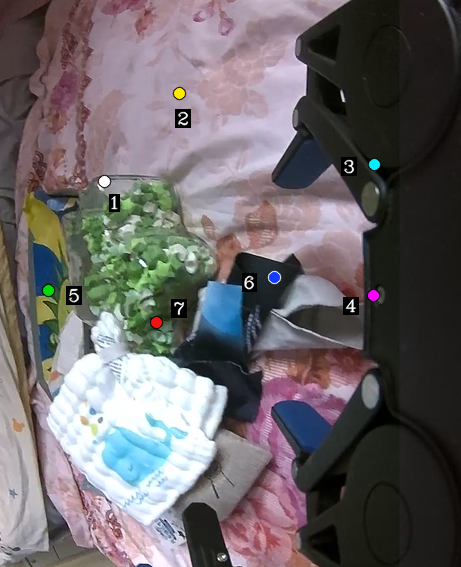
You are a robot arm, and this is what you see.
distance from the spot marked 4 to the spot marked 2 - 25.3 cm
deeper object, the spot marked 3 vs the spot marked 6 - the spot marked 6
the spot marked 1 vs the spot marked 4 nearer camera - the spot marked 4
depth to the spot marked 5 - 53.4 cm
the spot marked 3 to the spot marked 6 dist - 13.5 cm
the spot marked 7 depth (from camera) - 24.2 cm
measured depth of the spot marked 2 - 24.4 cm
